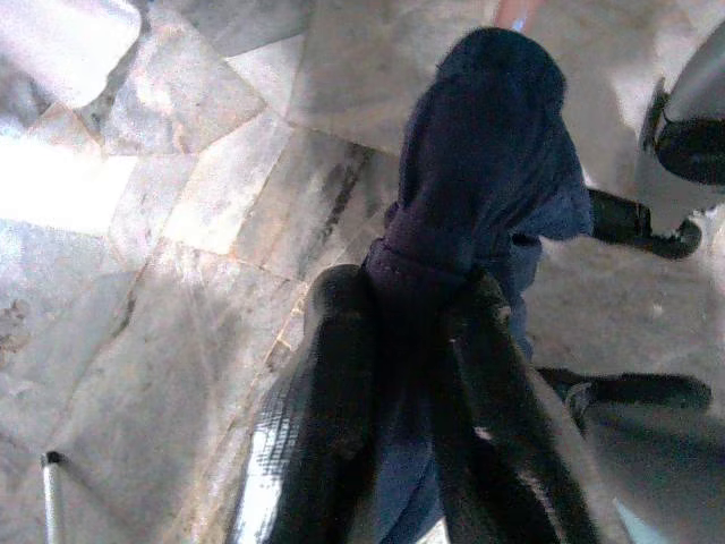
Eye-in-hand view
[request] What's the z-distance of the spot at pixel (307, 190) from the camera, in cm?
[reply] 82.9
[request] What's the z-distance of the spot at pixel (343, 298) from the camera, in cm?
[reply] 7.9
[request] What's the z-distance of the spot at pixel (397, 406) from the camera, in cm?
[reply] 7.9
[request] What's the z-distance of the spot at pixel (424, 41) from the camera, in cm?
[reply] 82.5
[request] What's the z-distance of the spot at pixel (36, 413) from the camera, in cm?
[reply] 89.7
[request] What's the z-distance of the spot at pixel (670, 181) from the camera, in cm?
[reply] 41.1
